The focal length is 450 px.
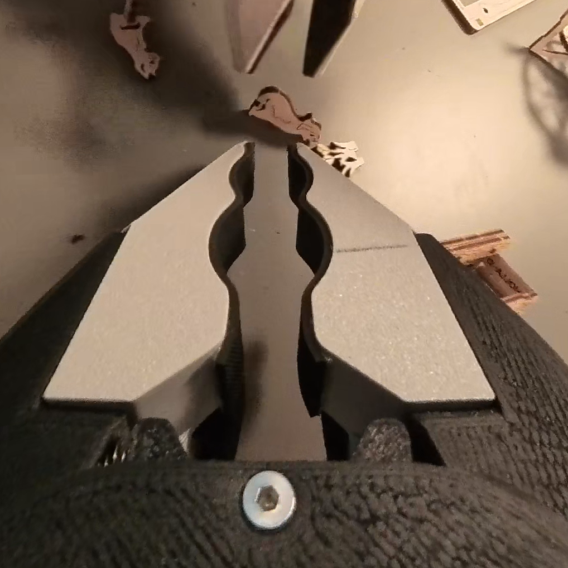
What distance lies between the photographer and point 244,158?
118 mm

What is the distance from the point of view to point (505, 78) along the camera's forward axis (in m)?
0.225

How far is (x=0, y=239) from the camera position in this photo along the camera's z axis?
123mm

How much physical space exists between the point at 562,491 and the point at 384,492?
0.023 meters

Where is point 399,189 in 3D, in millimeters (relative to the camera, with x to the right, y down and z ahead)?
(48, -41, 184)

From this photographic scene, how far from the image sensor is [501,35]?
23.0 centimetres

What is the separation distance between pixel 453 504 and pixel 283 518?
0.019m

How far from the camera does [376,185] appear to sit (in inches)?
7.04

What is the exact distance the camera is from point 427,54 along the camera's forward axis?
20.3 cm

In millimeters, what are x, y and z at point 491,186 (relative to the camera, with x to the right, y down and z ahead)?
(97, -48, 206)

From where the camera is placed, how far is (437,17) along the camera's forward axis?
211 mm

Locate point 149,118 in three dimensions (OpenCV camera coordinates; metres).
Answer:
(-0.045, -0.057, 0.143)

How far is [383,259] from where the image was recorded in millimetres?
91

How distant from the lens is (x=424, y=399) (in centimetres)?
7.0
